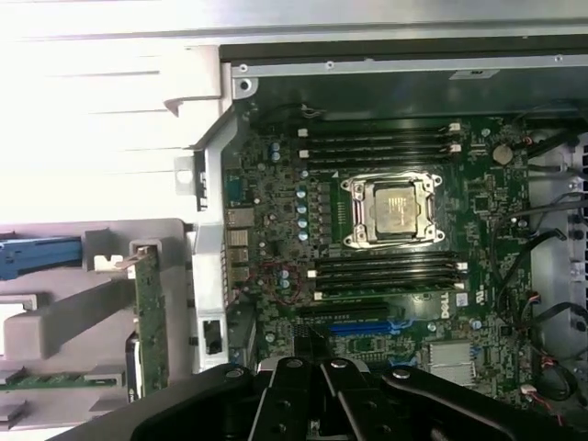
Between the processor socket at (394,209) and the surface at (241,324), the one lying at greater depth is the processor socket at (394,209).
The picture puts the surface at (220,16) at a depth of 36.8 centimetres.
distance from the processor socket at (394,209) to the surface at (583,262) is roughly 21.7 centimetres
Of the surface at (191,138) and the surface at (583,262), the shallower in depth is the surface at (191,138).
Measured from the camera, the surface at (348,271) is 36.0 centimetres away.
